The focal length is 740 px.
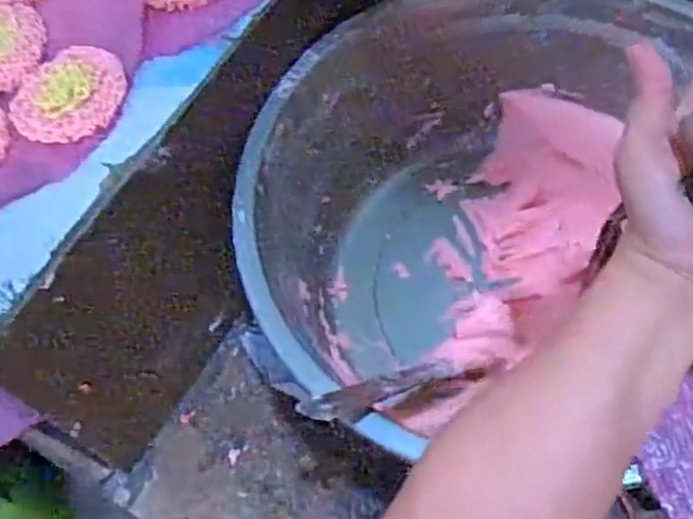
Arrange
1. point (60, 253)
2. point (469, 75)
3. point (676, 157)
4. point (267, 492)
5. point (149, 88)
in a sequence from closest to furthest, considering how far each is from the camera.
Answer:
1. point (676, 157)
2. point (60, 253)
3. point (149, 88)
4. point (267, 492)
5. point (469, 75)

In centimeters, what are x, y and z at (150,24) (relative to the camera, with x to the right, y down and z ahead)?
(-13.9, -16.7, 51.9)

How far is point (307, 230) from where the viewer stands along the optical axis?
0.596 metres

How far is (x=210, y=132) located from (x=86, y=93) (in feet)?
0.277

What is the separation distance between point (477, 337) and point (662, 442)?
0.578 feet

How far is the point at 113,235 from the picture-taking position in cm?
48.8

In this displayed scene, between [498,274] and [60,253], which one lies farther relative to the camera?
[498,274]

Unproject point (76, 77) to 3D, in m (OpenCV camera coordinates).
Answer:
(-0.182, -0.122, 0.495)

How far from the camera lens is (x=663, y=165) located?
33.9 cm

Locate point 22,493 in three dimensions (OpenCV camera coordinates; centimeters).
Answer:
(-54.5, 39.4, 126.4)

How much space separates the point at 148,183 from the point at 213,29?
0.125 metres

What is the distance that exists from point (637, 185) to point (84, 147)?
0.334 m

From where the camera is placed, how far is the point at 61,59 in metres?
0.506

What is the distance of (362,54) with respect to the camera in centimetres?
61.9

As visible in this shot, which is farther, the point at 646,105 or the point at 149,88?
the point at 149,88

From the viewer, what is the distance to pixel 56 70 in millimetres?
500

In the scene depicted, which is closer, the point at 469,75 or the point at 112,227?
the point at 112,227

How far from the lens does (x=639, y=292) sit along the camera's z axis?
340 mm

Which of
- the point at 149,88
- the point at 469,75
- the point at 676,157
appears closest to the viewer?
the point at 676,157

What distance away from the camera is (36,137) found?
0.480m

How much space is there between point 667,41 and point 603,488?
42.9 centimetres

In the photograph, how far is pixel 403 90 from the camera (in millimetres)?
662

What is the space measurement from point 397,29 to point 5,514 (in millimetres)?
1083
